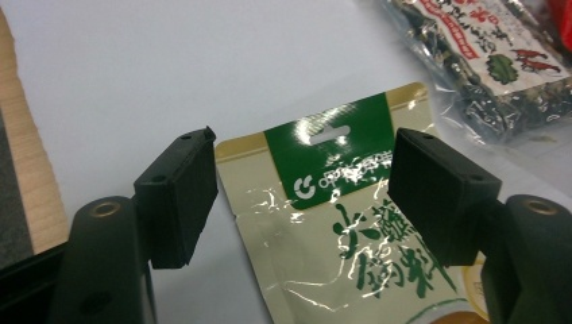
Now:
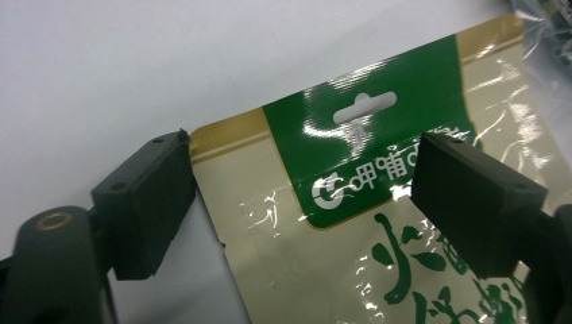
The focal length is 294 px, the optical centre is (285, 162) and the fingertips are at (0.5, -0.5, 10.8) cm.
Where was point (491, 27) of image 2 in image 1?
[408, 89]
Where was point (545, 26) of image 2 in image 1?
[455, 94]
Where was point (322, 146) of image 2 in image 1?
[303, 157]
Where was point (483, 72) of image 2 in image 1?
[405, 115]
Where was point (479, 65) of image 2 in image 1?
[401, 111]
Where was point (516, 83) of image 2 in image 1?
[426, 122]
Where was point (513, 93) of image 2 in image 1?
[425, 129]
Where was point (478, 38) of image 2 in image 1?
[399, 95]
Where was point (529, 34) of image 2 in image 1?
[446, 99]
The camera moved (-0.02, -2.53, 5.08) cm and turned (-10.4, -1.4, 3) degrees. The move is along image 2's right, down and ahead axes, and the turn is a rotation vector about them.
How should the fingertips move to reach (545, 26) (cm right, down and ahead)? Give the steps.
In image 1: (455, 94)
Lens distortion: small
Corrected for the turn = (455, 94) rotated by (10.4, 1.4, -3) degrees = (471, 23)
Disparity in x = 471 - 545 = -74 px
Pixels from centre = 471 - 285 = 186 px
Depth = (focal length * move right - pixels from centre * move ahead) / disparity = (294 * (-0.02) - 186 * 5.08) / (-74) = (-5.88 - 944.88) / (-74) = -950.76 / (-74) = 12.8 cm
Right of the camera = (x - centre x) * depth / focal length = (545 - 285) * 12.8 / 294 = 11.3 cm
Down from the camera = (y - centre y) * depth / focal length = (26 - 162) * 12.8 / 294 = -5.9 cm
From the fingertips = (right, down, depth) - fingertips = (11.3, -5.9, 12.8) - (0.5, -0.5, 10.8) = (10.8, -5.4, 2.0) cm
If I closed now, would that point be between the fingertips? no
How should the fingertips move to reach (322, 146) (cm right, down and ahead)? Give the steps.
In image 1: (303, 157)
Lens distortion: small
Corrected for the turn = (303, 157) rotated by (10.4, 1.4, -3) degrees = (309, 102)
Disparity in y = 102 - 146 = -44 px
Pixels from centre = 102 - 162 = -60 px
Depth = (focal length * move down - pixels from centre * move ahead) / disparity = (294 * (-2.53) - (-60) * 5.08) / (-44) = (-743.82 - (-304.8)) / (-44) = -439.02 / (-44) = 10.0 cm
Right of the camera = (x - centre x) * depth / focal length = (322 - 285) * 10.0 / 294 = 1.3 cm
Down from the camera = (y - centre y) * depth / focal length = (146 - 162) * 10.0 / 294 = -0.5 cm
From the fingertips = (right, down, depth) - fingertips = (1.3, -0.5, 10.0) - (0.5, -0.5, 10.8) = (0.8, 0.0, -0.8) cm
If I closed now, would that point be between the fingertips? yes
